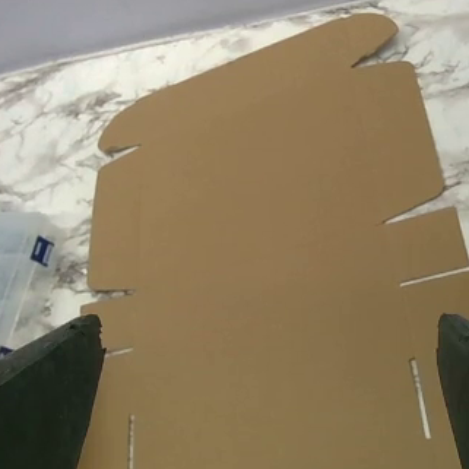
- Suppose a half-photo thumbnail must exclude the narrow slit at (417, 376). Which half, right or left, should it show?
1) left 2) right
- 1) left
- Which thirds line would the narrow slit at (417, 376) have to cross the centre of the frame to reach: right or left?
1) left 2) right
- 1) left
